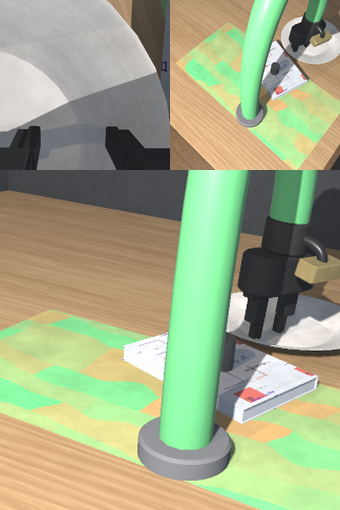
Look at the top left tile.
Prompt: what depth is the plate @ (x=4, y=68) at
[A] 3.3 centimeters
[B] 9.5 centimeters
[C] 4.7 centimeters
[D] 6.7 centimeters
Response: [B] 9.5 centimeters

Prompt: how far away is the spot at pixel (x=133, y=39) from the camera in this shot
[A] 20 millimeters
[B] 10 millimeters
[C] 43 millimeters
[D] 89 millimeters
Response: [D] 89 millimeters

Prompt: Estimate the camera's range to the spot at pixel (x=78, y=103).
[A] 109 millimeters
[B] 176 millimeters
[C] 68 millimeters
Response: [A] 109 millimeters

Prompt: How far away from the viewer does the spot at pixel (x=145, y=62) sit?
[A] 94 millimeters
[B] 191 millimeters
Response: [A] 94 millimeters

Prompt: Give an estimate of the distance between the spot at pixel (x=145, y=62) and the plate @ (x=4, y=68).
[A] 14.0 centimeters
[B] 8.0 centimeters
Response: [B] 8.0 centimeters

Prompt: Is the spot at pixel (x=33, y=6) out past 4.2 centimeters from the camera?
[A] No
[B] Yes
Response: [B] Yes

